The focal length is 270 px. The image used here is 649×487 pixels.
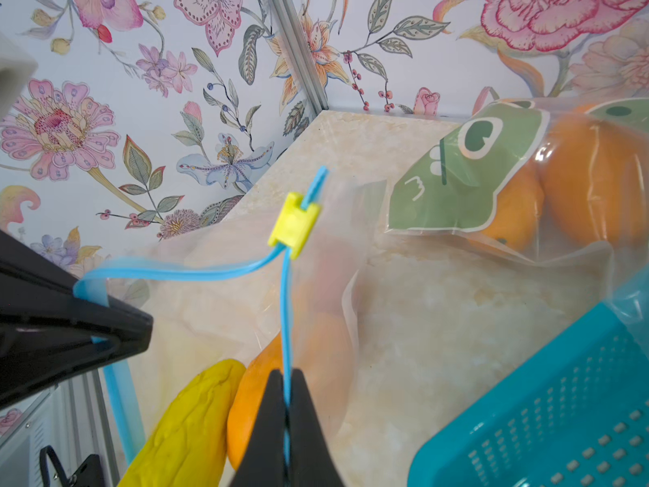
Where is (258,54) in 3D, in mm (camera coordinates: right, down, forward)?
(-142, -375, 553)

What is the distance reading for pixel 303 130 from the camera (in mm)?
709

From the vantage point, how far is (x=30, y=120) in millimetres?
346

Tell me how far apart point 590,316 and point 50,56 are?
0.648 m

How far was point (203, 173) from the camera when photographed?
561mm

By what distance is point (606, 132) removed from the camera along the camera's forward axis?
0.249 meters

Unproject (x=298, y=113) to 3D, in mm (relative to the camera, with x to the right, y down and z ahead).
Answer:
(-70, -309, 680)

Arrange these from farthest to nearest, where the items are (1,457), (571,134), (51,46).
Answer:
1. (1,457)
2. (51,46)
3. (571,134)

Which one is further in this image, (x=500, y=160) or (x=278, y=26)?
(x=278, y=26)

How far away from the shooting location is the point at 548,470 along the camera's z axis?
23.5 cm

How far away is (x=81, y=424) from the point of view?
403 mm

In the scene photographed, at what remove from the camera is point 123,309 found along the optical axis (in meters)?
0.112

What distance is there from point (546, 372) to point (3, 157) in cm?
64.8

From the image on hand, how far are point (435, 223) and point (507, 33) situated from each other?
0.902 feet

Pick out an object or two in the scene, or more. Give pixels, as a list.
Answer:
- yellow slider (293, 229)

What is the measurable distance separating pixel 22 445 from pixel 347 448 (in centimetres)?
57.6

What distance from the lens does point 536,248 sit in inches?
10.69

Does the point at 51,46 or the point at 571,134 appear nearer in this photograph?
the point at 571,134
